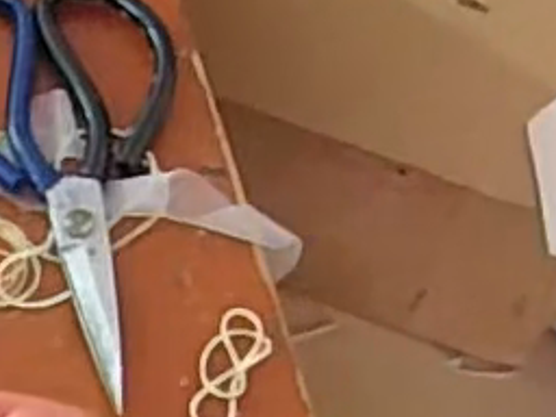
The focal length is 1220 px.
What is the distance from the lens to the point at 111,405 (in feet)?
1.381

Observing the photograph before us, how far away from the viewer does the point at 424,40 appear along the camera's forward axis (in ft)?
2.109

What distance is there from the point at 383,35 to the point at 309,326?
33.8 centimetres

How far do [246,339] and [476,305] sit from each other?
0.466 meters

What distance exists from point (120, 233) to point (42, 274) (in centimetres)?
3.4

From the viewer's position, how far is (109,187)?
472 millimetres

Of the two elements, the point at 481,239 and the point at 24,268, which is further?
the point at 481,239

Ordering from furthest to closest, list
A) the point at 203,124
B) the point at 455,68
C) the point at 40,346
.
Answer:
the point at 455,68
the point at 203,124
the point at 40,346

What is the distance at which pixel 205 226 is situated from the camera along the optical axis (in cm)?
47.4

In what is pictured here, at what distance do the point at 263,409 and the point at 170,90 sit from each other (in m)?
0.139

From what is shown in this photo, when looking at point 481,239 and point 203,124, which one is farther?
point 481,239

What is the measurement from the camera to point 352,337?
93.6 centimetres

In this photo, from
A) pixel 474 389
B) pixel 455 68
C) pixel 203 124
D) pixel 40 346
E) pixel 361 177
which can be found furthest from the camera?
pixel 474 389

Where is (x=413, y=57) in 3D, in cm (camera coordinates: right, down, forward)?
(7.0, -7.9, 64.7)

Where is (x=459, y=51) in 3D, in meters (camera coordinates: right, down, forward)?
(0.093, -0.082, 0.645)

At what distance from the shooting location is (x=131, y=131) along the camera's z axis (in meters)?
0.484

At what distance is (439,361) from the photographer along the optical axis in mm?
937

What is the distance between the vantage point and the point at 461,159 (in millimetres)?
674

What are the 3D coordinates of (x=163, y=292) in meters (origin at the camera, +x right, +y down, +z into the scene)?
(-0.042, 0.031, 0.452)

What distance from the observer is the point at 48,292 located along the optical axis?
1.466 feet

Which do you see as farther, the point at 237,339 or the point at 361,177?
the point at 361,177

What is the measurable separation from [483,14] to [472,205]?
20.2 cm

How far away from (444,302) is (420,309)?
22 millimetres
